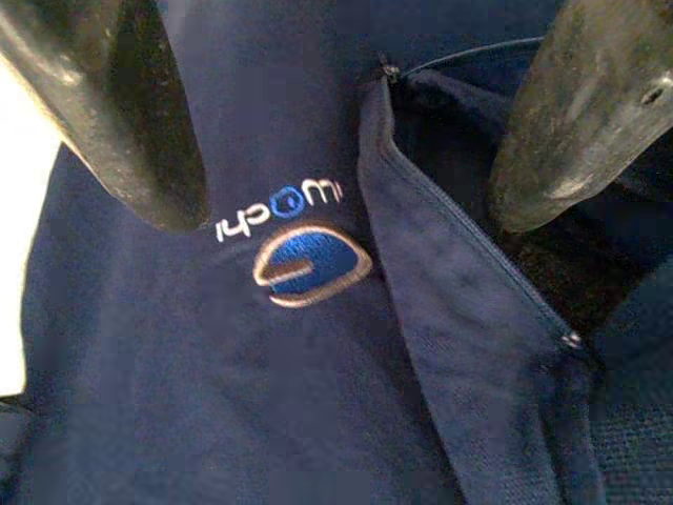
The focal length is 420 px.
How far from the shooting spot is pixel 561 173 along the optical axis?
0.072 meters

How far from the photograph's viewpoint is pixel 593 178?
7.1cm

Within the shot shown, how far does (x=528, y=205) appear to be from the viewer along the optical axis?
88mm

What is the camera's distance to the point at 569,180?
7.2cm

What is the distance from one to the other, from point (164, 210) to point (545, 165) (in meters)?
0.073

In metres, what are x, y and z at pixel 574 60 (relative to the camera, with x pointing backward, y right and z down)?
(-0.066, 0.037, -0.031)

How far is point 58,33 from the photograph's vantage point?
0.073 meters

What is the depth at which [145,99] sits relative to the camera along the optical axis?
6.4 centimetres

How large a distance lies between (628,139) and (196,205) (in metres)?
0.082

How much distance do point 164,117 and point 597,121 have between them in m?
0.069

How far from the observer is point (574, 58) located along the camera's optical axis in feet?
0.215

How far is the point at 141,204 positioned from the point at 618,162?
8.4cm

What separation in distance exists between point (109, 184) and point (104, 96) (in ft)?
0.047

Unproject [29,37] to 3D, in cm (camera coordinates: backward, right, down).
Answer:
(-7.2, -5.4, -3.8)

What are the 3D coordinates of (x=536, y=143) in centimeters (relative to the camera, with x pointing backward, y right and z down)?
(-7.7, 3.6, -2.1)

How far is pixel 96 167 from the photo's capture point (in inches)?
2.63

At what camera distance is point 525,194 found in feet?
0.281
